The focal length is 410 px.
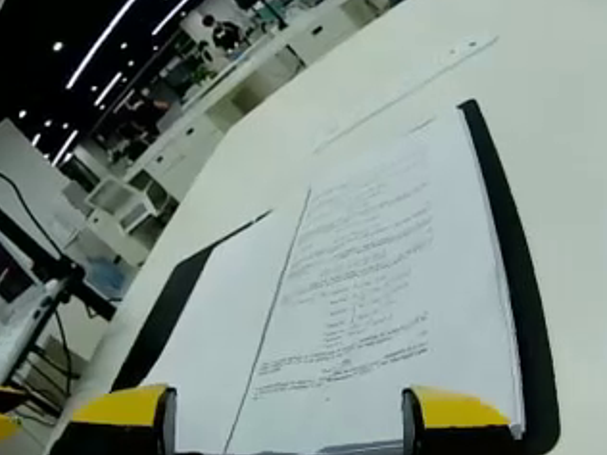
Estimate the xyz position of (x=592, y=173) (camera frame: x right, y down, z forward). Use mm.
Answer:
(178, -32, 202)

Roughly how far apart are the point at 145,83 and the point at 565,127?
567.6cm

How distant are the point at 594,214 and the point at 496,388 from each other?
0.11 metres

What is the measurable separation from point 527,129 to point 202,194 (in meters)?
0.68

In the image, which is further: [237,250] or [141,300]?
[141,300]

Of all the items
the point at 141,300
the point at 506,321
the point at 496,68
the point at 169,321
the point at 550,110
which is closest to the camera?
the point at 506,321

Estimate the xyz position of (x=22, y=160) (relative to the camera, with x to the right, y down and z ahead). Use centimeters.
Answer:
(-328.3, -77.8, 388.7)

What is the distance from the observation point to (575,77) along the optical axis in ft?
0.87

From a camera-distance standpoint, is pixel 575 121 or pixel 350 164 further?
pixel 350 164

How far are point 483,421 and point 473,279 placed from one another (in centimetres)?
13.9

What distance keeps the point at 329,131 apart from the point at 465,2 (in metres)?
0.35

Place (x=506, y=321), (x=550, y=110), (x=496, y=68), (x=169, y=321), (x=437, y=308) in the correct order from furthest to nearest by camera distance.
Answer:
(x=169, y=321)
(x=496, y=68)
(x=550, y=110)
(x=437, y=308)
(x=506, y=321)

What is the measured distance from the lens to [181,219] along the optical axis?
823 mm

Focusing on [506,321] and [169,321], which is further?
[169,321]

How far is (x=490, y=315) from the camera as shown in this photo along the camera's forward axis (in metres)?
0.18

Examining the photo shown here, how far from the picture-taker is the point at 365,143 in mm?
460

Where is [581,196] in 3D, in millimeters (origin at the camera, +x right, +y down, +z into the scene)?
(165, -17, 200)

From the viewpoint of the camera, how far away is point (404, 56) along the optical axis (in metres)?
0.59

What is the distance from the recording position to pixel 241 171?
762 millimetres

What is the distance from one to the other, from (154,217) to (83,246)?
1.21 metres

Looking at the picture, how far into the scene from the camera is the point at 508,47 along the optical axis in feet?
1.25

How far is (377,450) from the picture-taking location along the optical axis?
0.575ft

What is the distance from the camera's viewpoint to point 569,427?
12.6 centimetres
